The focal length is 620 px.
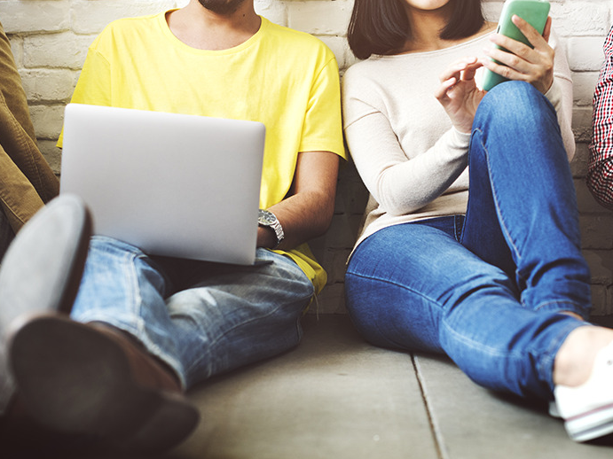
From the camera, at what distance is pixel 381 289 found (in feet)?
3.87

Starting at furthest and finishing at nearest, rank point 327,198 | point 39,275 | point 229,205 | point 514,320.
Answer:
point 327,198, point 229,205, point 514,320, point 39,275

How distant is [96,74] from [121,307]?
0.88 meters

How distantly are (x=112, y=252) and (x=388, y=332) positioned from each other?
0.56m

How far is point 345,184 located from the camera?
171 centimetres

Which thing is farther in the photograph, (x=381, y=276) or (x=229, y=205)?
(x=381, y=276)

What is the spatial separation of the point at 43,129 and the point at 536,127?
4.44 feet

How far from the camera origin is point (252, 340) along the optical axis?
1.12 meters

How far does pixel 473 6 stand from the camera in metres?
1.56

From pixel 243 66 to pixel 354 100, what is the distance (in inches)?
11.3

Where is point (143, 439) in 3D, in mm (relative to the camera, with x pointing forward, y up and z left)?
(658, -221, 172)

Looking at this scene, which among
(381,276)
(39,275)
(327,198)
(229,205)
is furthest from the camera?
(327,198)

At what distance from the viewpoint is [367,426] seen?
0.86m

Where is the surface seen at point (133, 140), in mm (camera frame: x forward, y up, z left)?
(936, 134, 260)

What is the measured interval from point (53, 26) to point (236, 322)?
112 cm

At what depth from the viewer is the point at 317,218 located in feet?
4.56

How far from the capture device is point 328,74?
1541 millimetres

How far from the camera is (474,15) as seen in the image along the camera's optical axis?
1.57m

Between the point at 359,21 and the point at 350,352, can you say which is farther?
the point at 359,21

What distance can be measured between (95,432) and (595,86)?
60.2 inches

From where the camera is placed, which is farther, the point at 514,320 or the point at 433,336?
the point at 433,336

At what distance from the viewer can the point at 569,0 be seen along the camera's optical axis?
1644 mm

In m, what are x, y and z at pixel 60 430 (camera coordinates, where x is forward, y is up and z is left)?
(0.65, -0.21, 0.25)
